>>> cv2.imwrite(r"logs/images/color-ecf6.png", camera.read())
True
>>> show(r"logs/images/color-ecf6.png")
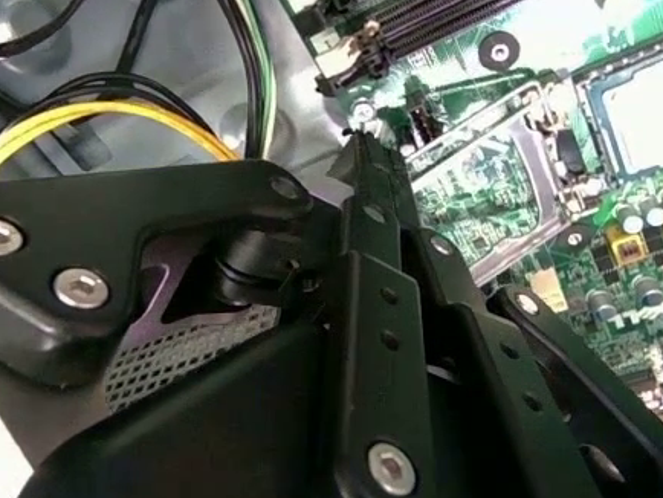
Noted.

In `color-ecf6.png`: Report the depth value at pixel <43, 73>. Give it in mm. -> 199 mm
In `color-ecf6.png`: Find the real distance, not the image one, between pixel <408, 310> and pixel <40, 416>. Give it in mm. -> 53 mm
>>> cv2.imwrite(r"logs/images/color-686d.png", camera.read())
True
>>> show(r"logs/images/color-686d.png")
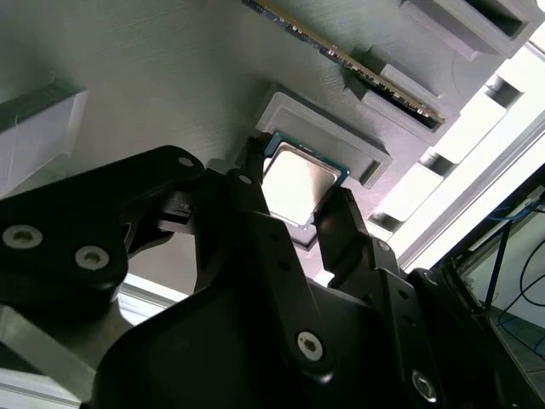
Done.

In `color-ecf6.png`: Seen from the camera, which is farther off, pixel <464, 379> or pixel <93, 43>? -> pixel <93, 43>
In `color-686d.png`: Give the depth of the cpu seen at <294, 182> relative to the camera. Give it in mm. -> 147 mm
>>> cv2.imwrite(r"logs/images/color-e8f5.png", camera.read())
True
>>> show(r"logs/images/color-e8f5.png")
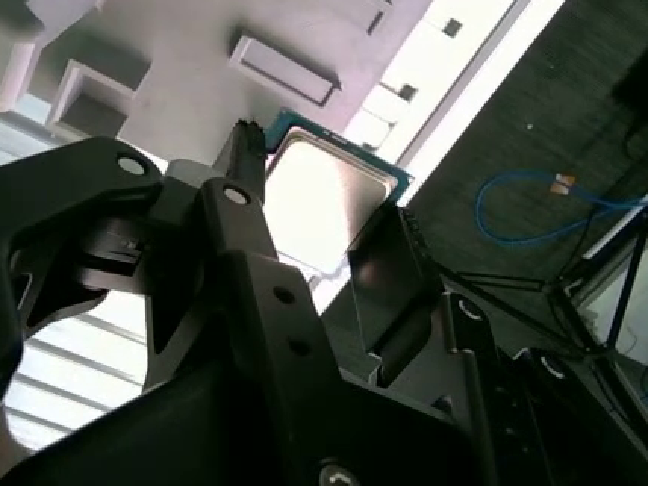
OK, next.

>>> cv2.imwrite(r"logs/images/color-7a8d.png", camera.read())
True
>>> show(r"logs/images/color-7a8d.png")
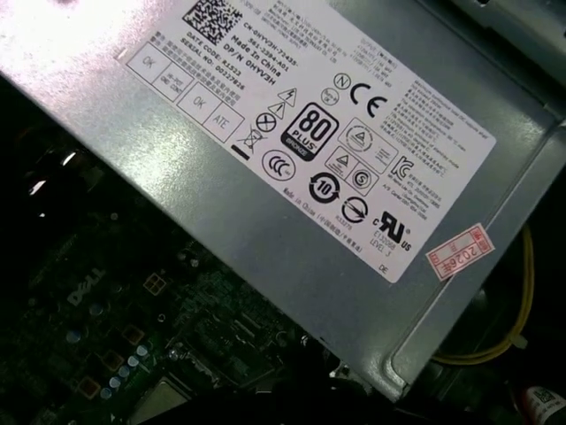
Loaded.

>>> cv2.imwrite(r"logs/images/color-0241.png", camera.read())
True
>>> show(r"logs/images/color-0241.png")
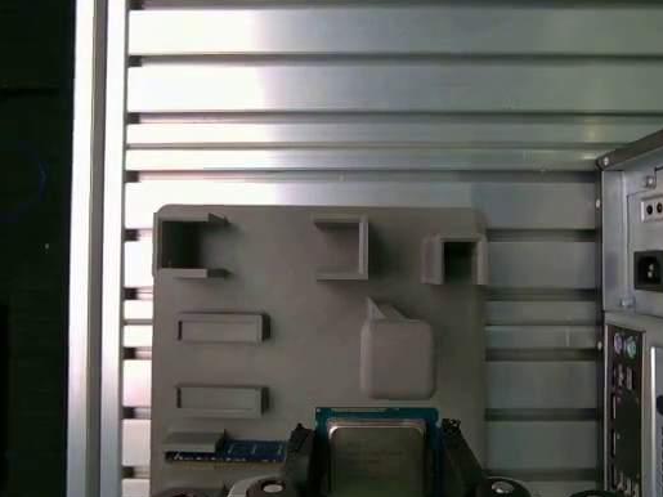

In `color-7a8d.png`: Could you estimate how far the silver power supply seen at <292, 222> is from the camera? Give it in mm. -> 76 mm
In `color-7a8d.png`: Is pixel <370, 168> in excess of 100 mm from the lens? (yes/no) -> no
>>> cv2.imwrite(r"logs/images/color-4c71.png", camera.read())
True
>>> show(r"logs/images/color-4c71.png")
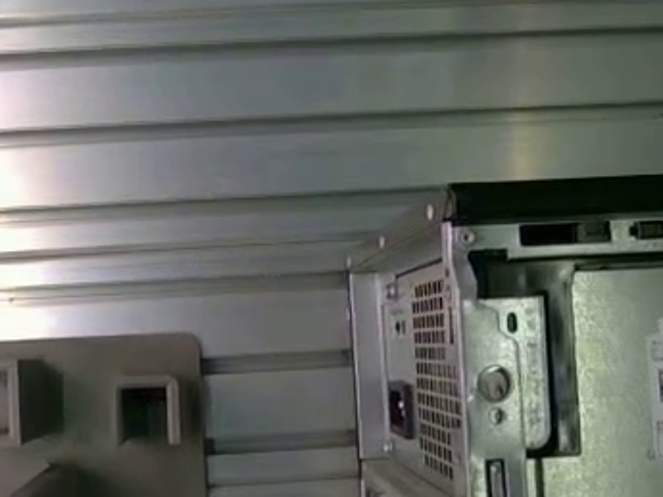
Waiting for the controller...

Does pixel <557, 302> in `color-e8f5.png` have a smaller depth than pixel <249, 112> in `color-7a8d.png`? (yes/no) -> no
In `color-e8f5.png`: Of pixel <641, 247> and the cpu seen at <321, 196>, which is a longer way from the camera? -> pixel <641, 247>
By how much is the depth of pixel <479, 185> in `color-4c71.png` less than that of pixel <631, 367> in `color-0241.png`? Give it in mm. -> 68 mm
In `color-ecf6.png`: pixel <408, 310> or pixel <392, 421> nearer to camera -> pixel <392, 421>
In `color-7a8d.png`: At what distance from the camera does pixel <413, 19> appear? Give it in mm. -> 84 mm
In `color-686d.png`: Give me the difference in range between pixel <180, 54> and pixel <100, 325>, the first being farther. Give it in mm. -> 68 mm
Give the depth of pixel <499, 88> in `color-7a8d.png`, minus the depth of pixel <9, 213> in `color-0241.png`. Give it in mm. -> -1141 mm
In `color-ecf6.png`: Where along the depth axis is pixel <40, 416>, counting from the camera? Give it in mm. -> 69 mm
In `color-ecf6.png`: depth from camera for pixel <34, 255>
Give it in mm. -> 74 mm
